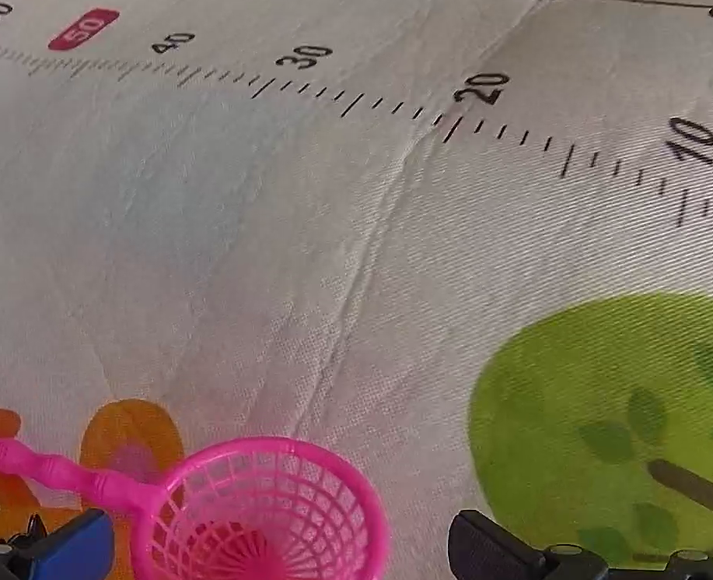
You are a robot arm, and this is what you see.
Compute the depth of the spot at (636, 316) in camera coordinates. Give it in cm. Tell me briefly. It's 19.6cm away.
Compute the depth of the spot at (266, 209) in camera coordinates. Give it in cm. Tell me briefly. It's 24.6cm away.
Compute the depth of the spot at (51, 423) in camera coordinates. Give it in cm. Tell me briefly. It's 20.2cm away.
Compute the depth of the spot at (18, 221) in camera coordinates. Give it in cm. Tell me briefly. It's 27.4cm away.
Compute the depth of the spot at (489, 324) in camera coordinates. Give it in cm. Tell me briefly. It's 21.0cm away.
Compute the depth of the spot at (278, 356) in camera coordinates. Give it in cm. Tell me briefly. It's 23.0cm away.
